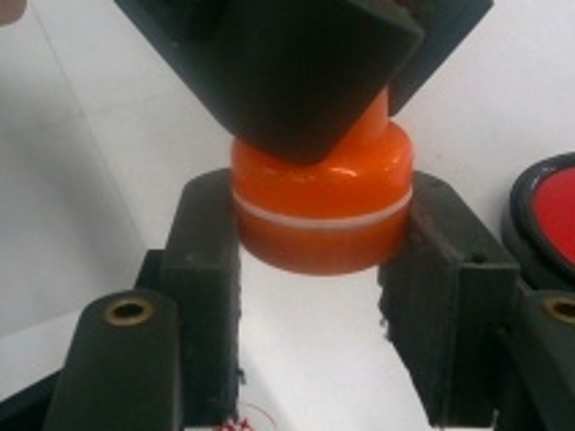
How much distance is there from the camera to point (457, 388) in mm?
80

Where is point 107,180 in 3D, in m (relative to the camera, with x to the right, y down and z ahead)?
(-0.064, -0.013, 0.206)

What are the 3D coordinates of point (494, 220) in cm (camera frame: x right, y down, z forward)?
(6.9, 0.2, 20.0)

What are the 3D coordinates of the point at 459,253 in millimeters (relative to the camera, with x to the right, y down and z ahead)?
(22, 5, 77)

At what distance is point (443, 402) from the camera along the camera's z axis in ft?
0.268

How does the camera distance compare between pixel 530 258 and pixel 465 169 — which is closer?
pixel 530 258

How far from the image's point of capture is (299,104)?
0.068 metres

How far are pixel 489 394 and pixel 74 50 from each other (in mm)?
240

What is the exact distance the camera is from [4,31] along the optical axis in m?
0.270

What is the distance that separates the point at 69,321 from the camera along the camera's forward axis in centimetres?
16.7

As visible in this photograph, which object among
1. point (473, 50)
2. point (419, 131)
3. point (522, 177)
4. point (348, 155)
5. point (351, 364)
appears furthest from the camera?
point (473, 50)

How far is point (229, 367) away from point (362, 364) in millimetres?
92

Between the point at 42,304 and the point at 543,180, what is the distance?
0.162 meters

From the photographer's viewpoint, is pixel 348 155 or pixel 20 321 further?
pixel 20 321

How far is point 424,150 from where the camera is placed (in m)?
0.224

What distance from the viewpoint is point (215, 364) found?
75 mm

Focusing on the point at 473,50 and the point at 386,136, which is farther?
the point at 473,50

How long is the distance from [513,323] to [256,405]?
9.2 centimetres

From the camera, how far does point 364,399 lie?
0.508 feet

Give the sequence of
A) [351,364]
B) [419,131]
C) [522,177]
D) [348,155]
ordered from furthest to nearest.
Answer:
[419,131] → [522,177] → [351,364] → [348,155]

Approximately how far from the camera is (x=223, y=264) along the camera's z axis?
7.3 centimetres

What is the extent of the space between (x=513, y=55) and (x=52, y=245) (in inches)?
8.45

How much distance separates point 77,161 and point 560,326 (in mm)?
181
